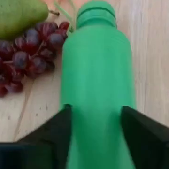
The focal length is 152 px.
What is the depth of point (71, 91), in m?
0.114
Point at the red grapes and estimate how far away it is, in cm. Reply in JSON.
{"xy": [5, 63], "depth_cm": 16.8}
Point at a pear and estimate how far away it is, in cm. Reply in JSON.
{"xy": [5, 17], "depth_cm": 17.0}
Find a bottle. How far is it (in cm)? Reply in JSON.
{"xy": [97, 84], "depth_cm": 10.9}
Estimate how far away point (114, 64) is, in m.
0.118
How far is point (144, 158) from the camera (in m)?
0.072
